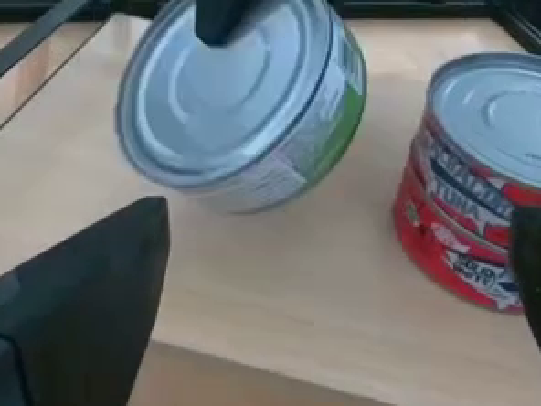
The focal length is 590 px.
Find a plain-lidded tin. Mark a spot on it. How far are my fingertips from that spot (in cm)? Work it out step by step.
Where the fingertips would meet: pixel (344, 221), depth: about 10.9 cm
Plain-lidded tin: pixel (238, 114), depth: about 18.2 cm
Ahead = object depth - fingertip depth = 18.2 - 10.9 = 7.3 cm
Right of the fingertips: about -2.6 cm
Down from the fingertips: about -2.1 cm
Distance = sqrt(ahead^2 + right^2 + down^2) = sqrt(7.3^2 + (-2.6)^2 + (-2.1)^2) = 8.0 cm
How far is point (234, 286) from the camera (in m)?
0.21
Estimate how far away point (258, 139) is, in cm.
17.3
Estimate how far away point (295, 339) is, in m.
0.20
